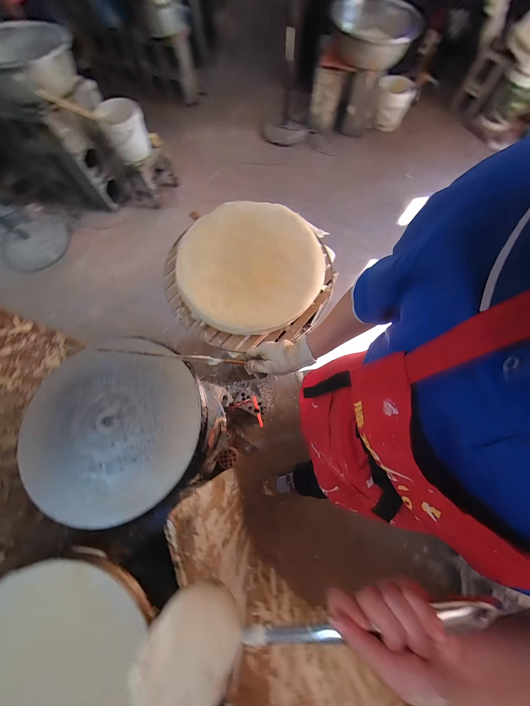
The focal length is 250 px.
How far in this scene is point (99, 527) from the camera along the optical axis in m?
0.471

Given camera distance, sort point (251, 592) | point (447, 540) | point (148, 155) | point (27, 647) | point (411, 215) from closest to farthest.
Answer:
point (447, 540)
point (27, 647)
point (251, 592)
point (148, 155)
point (411, 215)

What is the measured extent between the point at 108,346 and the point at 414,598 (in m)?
0.657

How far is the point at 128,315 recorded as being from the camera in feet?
5.522

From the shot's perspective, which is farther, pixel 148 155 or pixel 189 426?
pixel 148 155

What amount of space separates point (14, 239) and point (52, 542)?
80.92 inches

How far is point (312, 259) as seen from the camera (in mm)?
699

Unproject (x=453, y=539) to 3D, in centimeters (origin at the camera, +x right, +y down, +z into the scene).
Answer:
(20.4, 20.2, 26.5)

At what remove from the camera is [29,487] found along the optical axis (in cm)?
49.4

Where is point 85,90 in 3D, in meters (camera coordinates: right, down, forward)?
(-1.142, -1.675, 1.563)

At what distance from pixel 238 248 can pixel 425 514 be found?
672 millimetres

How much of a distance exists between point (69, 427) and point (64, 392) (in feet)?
0.279

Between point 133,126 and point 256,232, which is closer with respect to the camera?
point 256,232

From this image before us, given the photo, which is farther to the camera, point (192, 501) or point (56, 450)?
point (192, 501)

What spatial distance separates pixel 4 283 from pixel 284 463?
241.4 cm

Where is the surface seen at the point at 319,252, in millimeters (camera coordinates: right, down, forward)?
(161, -295, 717)

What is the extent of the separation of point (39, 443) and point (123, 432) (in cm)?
17.1

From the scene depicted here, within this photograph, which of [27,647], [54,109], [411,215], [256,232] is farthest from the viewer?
[411,215]

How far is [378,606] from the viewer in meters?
0.215

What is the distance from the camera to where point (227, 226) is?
0.681 m

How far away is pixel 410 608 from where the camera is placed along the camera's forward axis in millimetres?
210

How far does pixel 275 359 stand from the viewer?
476mm

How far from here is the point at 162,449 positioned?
1.690 feet
